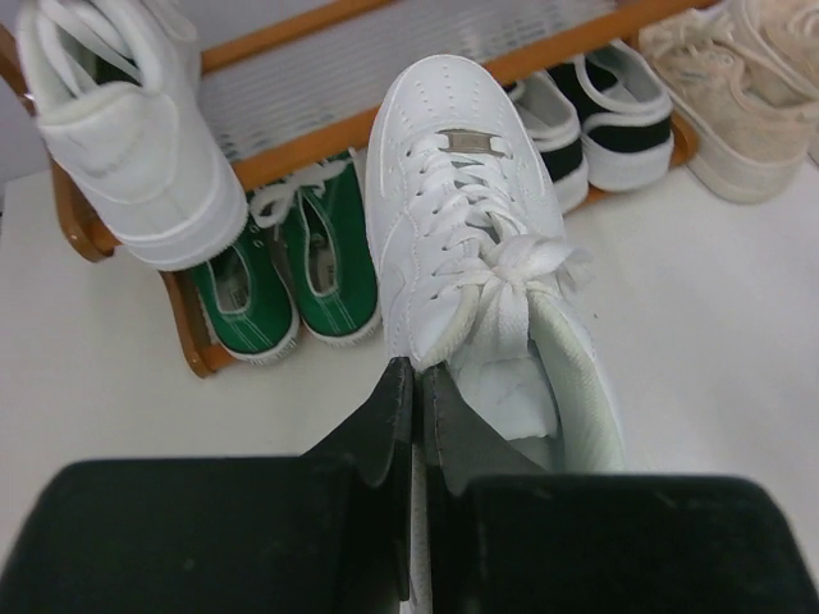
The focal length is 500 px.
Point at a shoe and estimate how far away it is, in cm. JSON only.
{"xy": [109, 64], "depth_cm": 26.9}
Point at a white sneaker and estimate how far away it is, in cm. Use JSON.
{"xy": [781, 31], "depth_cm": 47.4}
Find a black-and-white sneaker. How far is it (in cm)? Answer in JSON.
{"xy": [621, 101], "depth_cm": 40.6}
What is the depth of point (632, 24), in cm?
35.5
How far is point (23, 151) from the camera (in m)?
0.546
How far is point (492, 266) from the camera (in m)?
0.155
